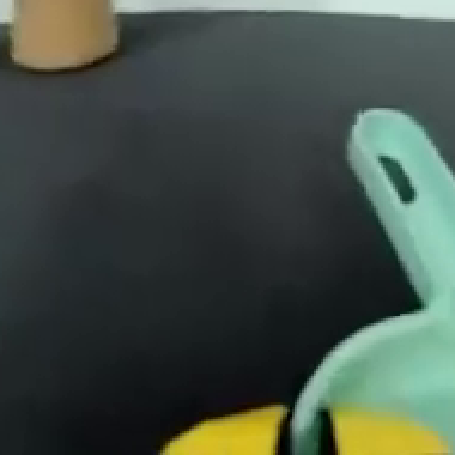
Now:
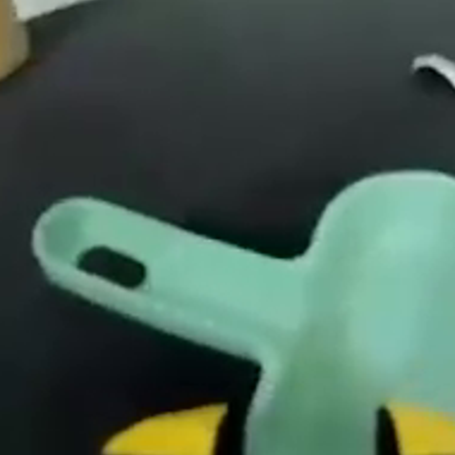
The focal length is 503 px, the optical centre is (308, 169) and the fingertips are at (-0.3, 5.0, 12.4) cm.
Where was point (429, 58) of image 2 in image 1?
out of view
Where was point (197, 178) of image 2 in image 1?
[251, 219]
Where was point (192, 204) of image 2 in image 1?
[244, 241]
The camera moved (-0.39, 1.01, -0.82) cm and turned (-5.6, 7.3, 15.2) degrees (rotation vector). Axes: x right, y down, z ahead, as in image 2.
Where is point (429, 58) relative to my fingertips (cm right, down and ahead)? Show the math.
In image 1: out of view, so can't triangulate
Depth by eye: about 27.9 cm
Right of the camera: about 7.0 cm
Down from the camera: about -6.4 cm
Offset = (right, down, depth) - fingertips = (7.0, -6.4, 27.9) - (-0.3, 5.0, 12.4) = (7.3, -11.4, 15.5) cm
Between the fingers? no
